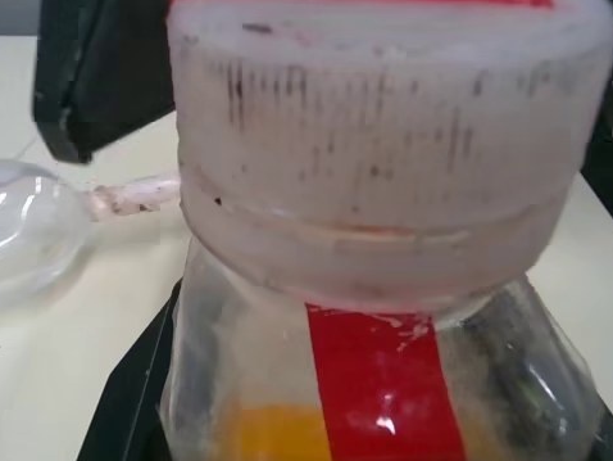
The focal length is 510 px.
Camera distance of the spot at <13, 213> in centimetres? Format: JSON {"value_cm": 22}
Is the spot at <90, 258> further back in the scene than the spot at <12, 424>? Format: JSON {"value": true}
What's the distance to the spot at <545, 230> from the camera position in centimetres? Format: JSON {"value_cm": 6}
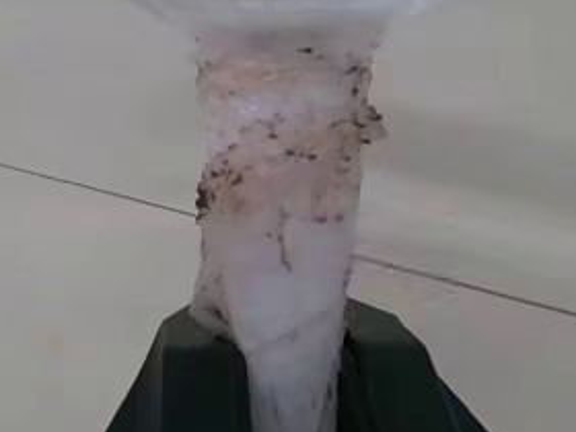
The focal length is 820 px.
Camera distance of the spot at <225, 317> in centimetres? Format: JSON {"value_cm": 8}
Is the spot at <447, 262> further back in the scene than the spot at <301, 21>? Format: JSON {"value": true}
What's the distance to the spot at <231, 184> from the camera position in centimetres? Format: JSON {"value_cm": 8}
